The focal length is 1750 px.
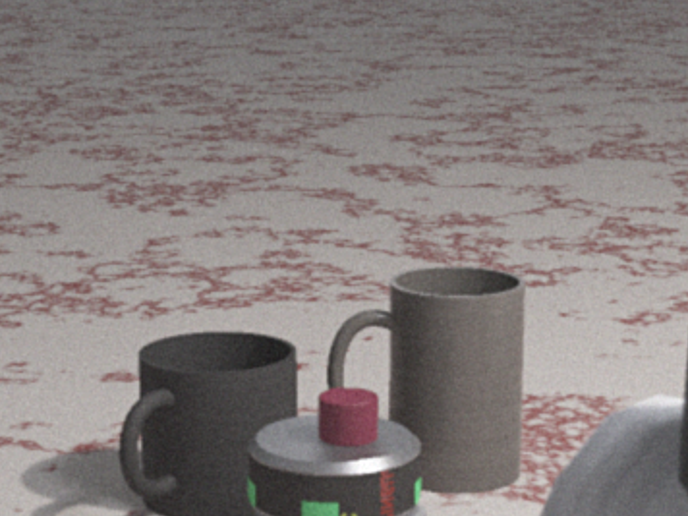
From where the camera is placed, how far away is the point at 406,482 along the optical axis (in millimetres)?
841

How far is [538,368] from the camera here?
1.233 m

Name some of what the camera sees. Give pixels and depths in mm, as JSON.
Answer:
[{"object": "mug", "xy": [205, 420], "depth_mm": 926}, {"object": "can", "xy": [333, 476], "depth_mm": 821}, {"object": "cylinder", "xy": [348, 416], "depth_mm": 843}]

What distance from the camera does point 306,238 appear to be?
1.669 meters

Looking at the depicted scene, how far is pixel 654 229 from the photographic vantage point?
1.712m

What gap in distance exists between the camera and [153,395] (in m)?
0.918

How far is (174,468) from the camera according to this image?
93.8 centimetres

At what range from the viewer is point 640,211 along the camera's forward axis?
1799mm
